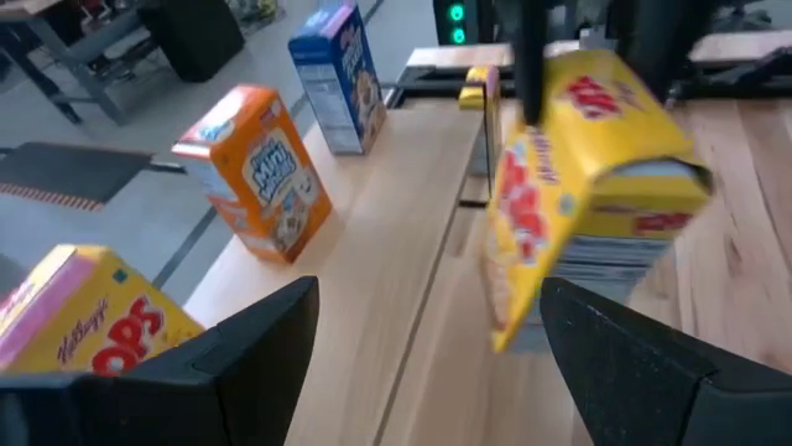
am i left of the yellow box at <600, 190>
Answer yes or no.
yes
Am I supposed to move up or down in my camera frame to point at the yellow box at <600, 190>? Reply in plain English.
Judging by the wrist camera, the tool tip reaches alignment with the yellow box at <600, 190> by moving up.
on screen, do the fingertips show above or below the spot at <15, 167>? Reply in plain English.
The fingertips appear below the spot at <15, 167> in the picture.
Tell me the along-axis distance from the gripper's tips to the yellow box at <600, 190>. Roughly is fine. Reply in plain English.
Measured along the approach axis, the fingertips are short of the yellow box at <600, 190> by 2 centimetres.
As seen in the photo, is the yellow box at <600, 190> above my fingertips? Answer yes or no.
Yes.
